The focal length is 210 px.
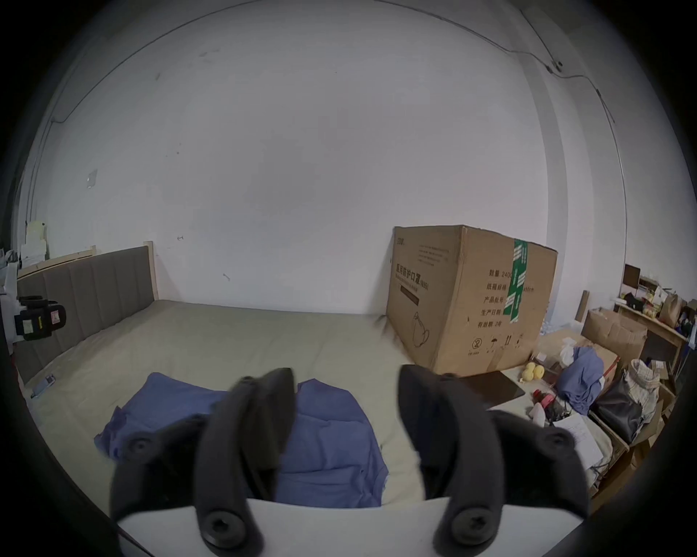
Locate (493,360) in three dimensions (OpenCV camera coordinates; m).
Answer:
(0.534, 0.299, 0.599)

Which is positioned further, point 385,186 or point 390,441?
point 385,186

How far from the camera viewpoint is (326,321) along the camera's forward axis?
100.1 cm

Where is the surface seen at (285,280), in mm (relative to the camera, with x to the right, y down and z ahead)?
(-340, 7, 1077)

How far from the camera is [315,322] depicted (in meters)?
0.973

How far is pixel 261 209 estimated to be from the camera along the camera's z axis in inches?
38.58

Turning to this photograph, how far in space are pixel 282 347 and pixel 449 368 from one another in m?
0.597

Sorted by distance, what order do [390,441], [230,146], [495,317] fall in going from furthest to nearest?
[230,146]
[495,317]
[390,441]

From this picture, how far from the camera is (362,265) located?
1105mm

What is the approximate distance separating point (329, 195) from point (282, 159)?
32.3 centimetres

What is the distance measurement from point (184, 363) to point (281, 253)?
0.708 meters

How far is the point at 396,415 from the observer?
0.452 m

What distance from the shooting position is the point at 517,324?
57.3 cm

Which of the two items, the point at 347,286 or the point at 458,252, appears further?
the point at 347,286

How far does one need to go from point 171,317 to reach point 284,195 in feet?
2.869

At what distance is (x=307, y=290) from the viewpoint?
43.41 inches

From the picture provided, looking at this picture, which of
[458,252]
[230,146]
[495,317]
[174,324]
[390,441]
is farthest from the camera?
[230,146]

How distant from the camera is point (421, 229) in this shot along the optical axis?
2.468 ft

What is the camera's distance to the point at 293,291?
1.095m

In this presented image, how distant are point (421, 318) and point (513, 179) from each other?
130.9cm

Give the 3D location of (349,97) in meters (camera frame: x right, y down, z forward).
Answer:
(0.004, -1.033, 0.869)

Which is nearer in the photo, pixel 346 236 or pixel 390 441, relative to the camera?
pixel 390 441

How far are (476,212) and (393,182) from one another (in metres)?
0.572
